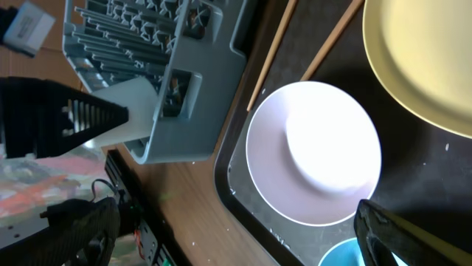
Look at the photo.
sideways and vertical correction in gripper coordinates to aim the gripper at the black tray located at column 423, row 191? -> 144 millimeters right; 45 millimeters down
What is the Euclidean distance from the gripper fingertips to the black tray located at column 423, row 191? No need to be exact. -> 168 millimeters
